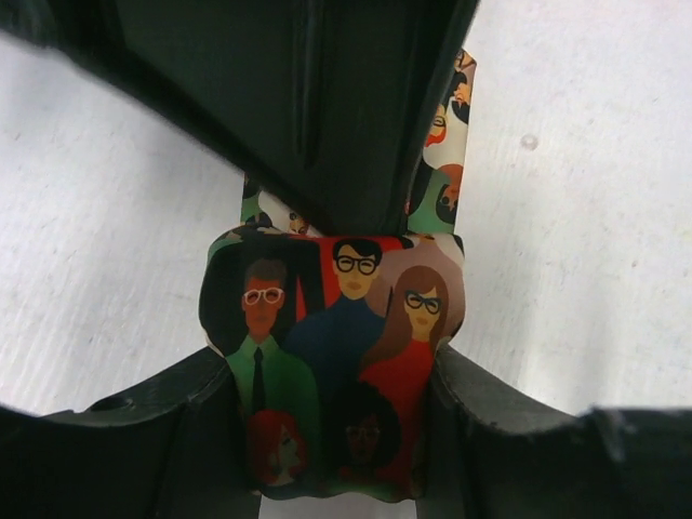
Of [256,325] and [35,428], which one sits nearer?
[35,428]

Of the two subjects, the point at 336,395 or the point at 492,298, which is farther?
the point at 492,298

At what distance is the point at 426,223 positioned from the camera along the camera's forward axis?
108mm

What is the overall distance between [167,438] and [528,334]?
127 mm

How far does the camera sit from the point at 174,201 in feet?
0.545

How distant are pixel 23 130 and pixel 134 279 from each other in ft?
0.233

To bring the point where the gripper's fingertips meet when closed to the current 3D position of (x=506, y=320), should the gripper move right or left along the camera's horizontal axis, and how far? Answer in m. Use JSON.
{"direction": "right", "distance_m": 0.057}

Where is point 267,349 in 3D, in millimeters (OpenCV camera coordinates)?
(-15, 17, 90)

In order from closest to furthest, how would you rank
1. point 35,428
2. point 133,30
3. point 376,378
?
point 35,428 < point 133,30 < point 376,378

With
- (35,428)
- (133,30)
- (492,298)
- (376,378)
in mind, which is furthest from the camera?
(492,298)

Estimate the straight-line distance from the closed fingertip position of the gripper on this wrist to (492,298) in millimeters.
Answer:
54

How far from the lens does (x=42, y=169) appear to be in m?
0.168

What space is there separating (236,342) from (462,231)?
10.0cm

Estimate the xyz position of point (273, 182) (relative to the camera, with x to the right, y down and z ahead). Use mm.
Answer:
(-15, -16, 96)

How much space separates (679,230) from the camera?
0.166 meters

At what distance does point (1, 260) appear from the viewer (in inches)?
6.35

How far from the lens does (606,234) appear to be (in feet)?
0.543

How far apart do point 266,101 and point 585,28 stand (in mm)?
161

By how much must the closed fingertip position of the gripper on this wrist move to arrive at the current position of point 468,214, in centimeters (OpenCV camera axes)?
(4.6, -3.5, 1.7)

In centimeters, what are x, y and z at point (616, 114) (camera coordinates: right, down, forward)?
(10.3, -5.5, 17.5)

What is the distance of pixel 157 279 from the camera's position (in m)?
0.160

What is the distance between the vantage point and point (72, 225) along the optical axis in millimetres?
164

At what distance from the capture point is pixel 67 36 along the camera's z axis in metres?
0.064

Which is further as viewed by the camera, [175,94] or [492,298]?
[492,298]

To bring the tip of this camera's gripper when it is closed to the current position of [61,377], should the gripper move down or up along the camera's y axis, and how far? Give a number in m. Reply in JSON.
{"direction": "down", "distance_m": 0.020}

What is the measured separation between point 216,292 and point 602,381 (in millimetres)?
132
